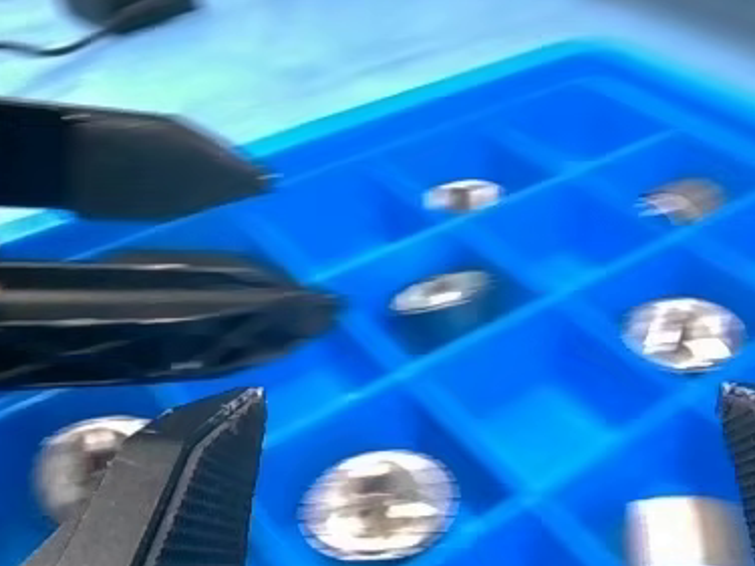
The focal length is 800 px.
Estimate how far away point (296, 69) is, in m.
0.485
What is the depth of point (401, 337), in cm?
25.7
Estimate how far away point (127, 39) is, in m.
0.530
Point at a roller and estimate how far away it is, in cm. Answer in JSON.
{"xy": [375, 502], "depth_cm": 19.7}
